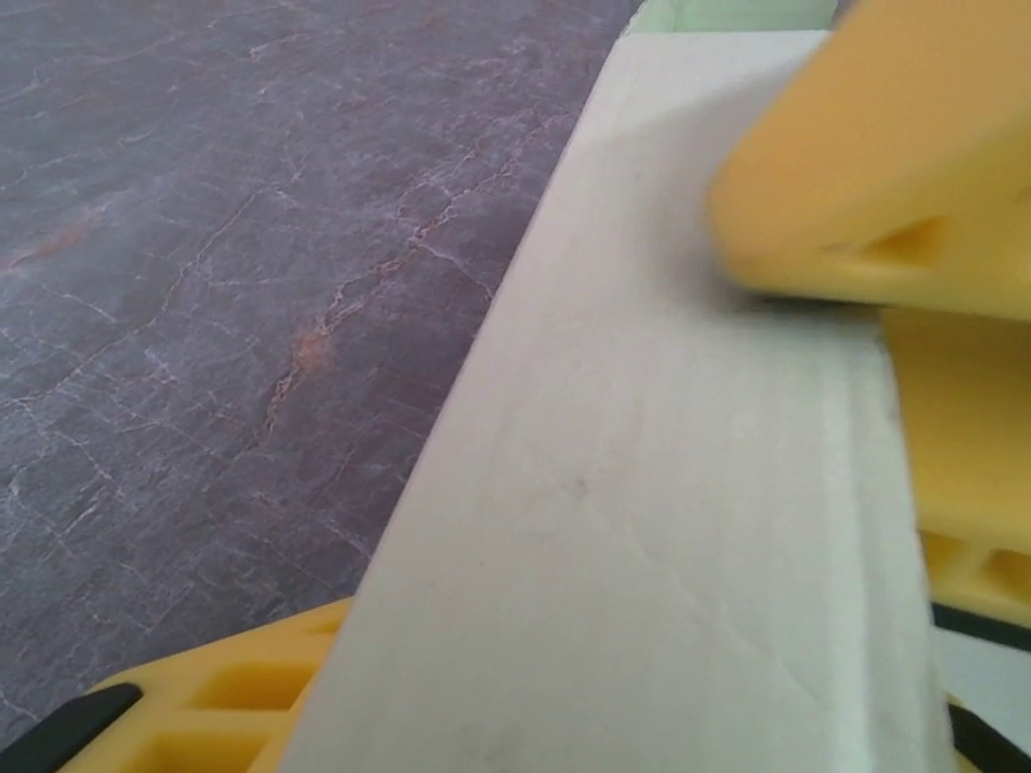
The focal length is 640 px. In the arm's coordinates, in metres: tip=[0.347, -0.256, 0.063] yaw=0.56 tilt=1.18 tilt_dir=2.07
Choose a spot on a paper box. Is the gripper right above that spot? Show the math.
Paper box: pixel (677, 483)
Where the gripper would land: (515, 622)
Offset right in the picture ≈ 0.008 m
Offset up in the picture ≈ -0.006 m, ignoring height (the point only appears above the landing spot because of the viewpoint)
Picture right, in the arm's axes = (cos(yaw), sin(yaw)) = (cos(0.56), sin(0.56)) = (0.847, 0.531)
Picture up, in the arm's axes = (-sin(yaw), cos(yaw)) = (-0.531, 0.847)
Move = offset right × picture right + offset up × picture up = 0.008 × (0.847, 0.531) + (-0.006) × (-0.531, 0.847) = (0.010, -0.001) m
Goal = tip + move = (0.347, -0.256) + (0.010, -0.001) = (0.357, -0.257) m
Distance to move = √(0.010² + (-0.001)²) = 0.010 m
Lined up (within 0.02 m)? 0.010 < 0.02, so yes
